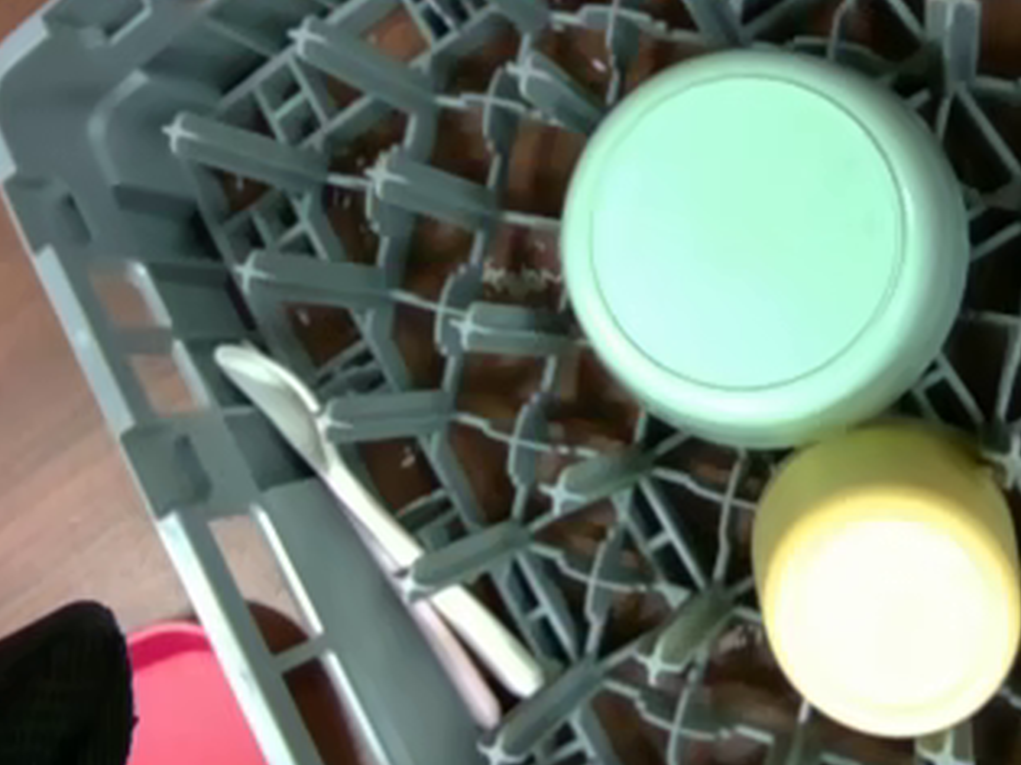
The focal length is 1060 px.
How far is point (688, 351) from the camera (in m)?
0.274
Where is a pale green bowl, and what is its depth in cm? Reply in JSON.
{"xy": [763, 241], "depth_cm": 27.0}
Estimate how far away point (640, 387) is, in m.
0.278
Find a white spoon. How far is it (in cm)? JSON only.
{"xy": [267, 384], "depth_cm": 35.4}
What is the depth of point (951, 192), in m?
0.279
